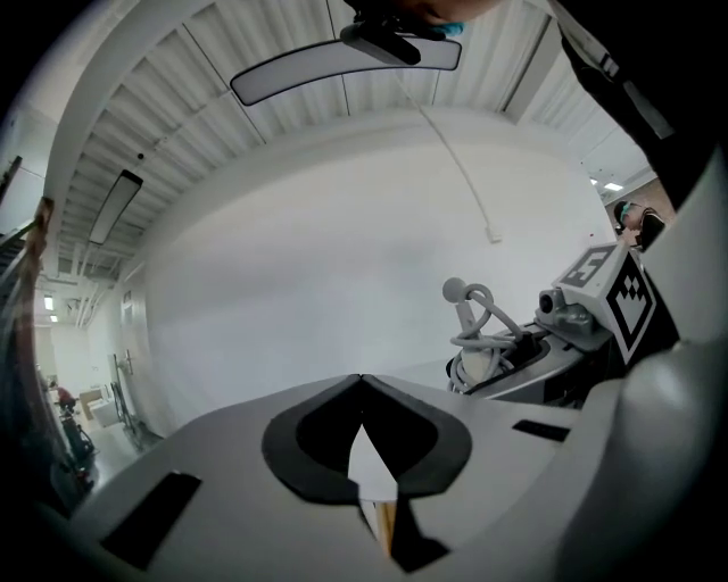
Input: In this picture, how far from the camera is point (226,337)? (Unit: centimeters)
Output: 84.4 cm.
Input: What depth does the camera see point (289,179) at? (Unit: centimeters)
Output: 87.3 cm.
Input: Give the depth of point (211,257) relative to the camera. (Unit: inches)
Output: 35.2 in.
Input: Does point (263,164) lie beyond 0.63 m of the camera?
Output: Yes.
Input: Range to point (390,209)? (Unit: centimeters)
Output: 78.9 cm.
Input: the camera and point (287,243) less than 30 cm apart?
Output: No.
